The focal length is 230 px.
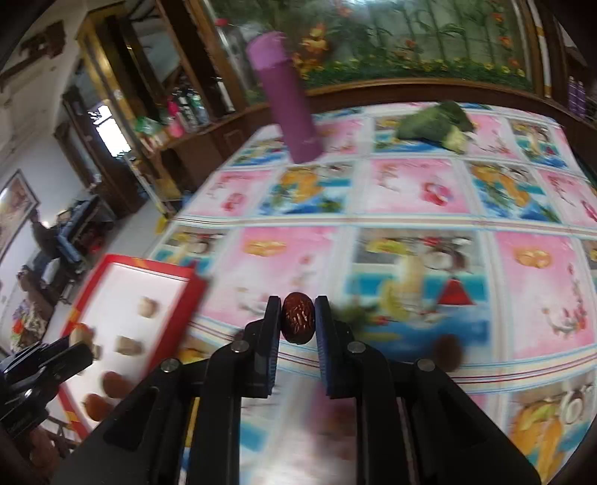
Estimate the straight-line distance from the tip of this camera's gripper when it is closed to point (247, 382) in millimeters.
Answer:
66

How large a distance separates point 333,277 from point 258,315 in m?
0.074

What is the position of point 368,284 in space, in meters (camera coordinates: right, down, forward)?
(0.060, 0.032, 0.183)

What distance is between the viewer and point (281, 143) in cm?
46.4

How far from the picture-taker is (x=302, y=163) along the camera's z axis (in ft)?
1.214

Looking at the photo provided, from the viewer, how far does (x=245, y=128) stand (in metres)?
1.302

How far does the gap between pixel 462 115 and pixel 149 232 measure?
2.820 metres

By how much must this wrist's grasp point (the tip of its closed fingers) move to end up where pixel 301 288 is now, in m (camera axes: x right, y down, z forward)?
(0.004, 0.002, 0.073)

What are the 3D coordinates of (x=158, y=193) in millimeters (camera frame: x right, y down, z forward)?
(-1385, -529, 1969)

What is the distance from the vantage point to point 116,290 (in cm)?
27.6

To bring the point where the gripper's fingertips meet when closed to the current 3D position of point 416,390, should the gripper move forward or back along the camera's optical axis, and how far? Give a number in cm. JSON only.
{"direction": "back", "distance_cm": 7.4}

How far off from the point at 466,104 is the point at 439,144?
0.170m

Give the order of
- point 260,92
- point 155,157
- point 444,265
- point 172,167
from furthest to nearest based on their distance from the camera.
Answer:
1. point 172,167
2. point 155,157
3. point 260,92
4. point 444,265

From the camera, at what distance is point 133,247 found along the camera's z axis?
2.200 metres

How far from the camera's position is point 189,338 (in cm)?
19.9

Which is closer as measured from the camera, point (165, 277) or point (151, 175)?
point (165, 277)

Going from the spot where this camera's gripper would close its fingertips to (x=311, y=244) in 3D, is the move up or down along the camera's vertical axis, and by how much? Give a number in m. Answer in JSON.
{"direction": "up", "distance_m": 0.038}

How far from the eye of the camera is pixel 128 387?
0.161 metres

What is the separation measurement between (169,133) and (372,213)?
6.302ft

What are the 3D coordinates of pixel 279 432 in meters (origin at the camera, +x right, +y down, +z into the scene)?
(-0.011, 0.129, 0.120)

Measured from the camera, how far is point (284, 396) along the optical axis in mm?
139

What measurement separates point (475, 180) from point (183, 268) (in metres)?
0.363

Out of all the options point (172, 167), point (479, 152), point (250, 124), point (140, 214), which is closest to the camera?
point (479, 152)

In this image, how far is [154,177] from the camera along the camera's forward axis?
1.828 meters

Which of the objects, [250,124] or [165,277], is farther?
[250,124]

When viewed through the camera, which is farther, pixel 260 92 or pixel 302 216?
pixel 260 92

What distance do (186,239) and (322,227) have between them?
0.678 feet
